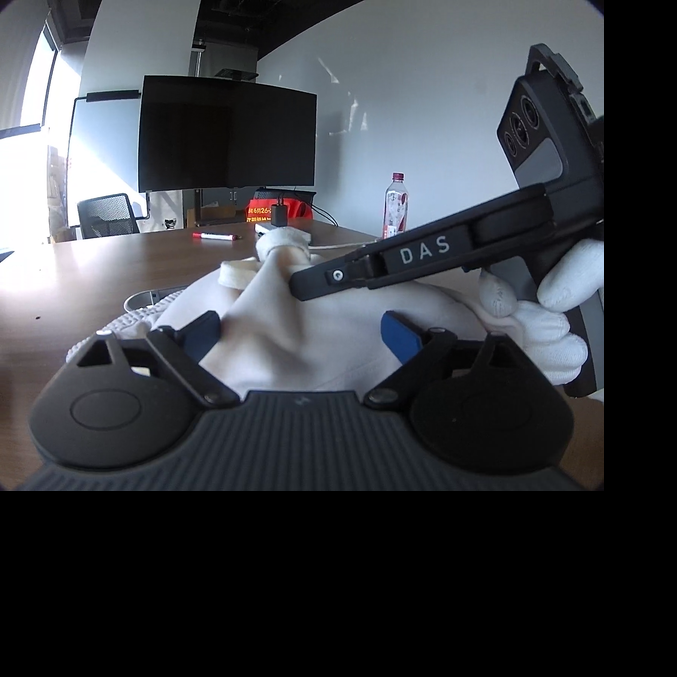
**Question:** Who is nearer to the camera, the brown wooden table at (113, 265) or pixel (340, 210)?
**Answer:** the brown wooden table at (113, 265)

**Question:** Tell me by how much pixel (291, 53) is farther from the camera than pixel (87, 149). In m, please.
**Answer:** 1.63 m

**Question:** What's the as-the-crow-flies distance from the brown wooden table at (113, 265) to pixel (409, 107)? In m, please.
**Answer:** 2.22 m

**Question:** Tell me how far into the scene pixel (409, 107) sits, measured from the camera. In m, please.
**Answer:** 1.93 m

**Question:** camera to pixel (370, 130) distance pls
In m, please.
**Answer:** 2.31 m

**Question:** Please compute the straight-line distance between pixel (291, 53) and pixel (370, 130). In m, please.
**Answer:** 1.87 m

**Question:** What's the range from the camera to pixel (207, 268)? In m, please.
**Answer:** 0.59 m

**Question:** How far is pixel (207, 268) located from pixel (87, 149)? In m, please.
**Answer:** 1.75 m

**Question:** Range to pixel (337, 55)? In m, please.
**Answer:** 2.45 m

